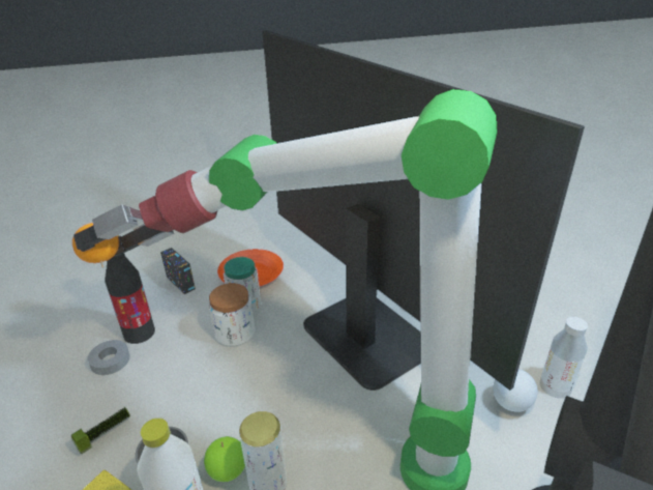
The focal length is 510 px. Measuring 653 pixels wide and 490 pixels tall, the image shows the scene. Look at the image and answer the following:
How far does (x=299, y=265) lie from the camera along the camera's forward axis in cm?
116.3

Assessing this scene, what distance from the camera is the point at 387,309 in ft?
3.335

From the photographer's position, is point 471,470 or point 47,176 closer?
point 471,470

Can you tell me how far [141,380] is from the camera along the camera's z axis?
2.919 feet

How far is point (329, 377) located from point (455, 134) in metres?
0.576

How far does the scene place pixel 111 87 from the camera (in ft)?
7.750

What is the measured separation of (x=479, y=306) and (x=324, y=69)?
0.418m

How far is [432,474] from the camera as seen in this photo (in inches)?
27.34

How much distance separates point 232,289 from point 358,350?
0.258m

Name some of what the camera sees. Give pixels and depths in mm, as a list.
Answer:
- can (263, 453): 638 mm
- bottle (565, 358): 792 mm

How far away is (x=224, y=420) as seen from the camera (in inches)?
32.19

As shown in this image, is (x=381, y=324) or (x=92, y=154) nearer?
(x=381, y=324)

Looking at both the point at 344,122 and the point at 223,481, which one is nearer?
the point at 223,481

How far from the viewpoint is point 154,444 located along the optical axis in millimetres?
559

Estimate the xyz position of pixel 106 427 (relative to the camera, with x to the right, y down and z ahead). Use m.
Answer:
(-0.342, 0.282, 0.787)

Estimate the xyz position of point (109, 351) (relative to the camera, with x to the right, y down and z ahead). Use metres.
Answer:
(-0.402, 0.197, 0.938)

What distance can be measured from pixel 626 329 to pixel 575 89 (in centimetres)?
202.3

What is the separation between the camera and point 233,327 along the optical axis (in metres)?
0.924
